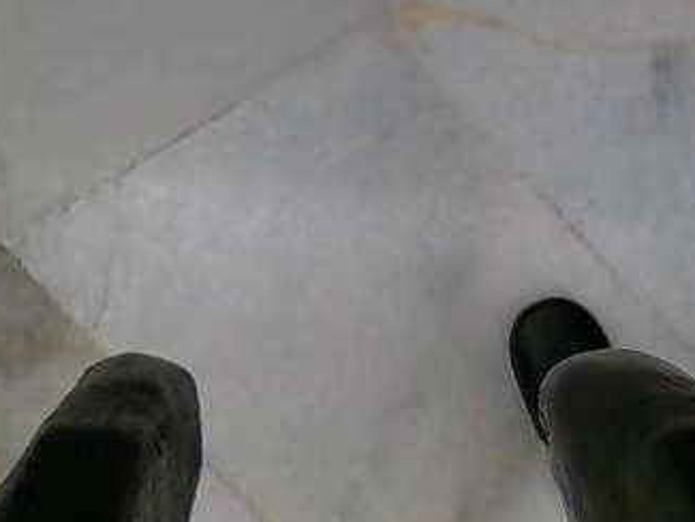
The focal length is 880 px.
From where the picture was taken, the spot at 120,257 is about 682 millimeters away.
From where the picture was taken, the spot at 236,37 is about 673 millimeters away.
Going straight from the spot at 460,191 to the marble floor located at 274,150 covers 144 millimeters.
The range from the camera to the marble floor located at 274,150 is 671 millimeters.
